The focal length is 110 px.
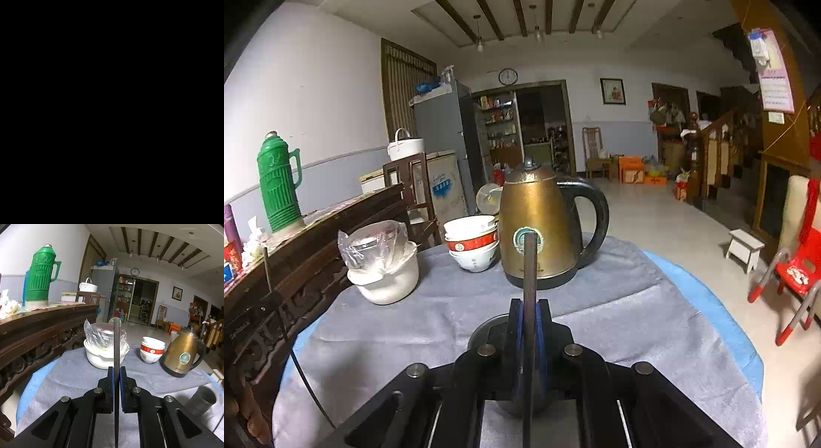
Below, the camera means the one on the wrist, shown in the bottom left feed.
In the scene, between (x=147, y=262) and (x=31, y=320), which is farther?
(x=147, y=262)

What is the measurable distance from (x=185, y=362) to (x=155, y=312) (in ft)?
14.306

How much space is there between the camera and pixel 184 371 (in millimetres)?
375

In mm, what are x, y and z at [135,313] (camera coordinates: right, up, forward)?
(1126, 1050, 4874)

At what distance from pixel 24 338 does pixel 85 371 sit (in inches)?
9.72

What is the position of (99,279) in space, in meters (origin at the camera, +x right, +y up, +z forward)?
(-0.344, 1.541, 2.564)

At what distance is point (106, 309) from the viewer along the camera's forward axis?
2740 mm

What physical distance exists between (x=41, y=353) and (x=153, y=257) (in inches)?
168.14

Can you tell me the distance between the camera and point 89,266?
2393mm

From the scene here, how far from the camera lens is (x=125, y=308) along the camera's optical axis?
443.6 cm

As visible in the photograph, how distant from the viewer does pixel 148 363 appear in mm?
482

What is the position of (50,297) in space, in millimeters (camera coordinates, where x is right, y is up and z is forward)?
(-990, 633, 1429)

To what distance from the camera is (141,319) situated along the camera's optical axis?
486.5cm

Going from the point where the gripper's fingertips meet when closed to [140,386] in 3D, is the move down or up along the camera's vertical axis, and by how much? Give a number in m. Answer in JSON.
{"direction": "down", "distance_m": 0.132}

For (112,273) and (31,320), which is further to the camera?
(112,273)

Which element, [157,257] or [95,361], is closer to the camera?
[95,361]

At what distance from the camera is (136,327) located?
3.809m

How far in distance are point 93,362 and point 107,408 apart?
338mm

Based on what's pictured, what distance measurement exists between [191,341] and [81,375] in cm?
46.4

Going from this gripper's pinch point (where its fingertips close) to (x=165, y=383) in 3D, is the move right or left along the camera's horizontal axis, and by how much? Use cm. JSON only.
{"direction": "right", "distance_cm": 20.7}

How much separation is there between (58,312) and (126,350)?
1.021 ft

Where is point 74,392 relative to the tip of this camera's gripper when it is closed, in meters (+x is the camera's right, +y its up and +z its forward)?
(-0.116, -0.121, 0.138)

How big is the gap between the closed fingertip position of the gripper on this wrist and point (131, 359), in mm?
395

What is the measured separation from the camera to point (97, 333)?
1.159ft

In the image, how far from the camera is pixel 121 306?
14.449 ft

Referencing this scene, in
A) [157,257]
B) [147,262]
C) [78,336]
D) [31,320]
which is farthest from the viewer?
[147,262]

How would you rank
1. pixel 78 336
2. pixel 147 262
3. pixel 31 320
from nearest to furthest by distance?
pixel 31 320, pixel 78 336, pixel 147 262
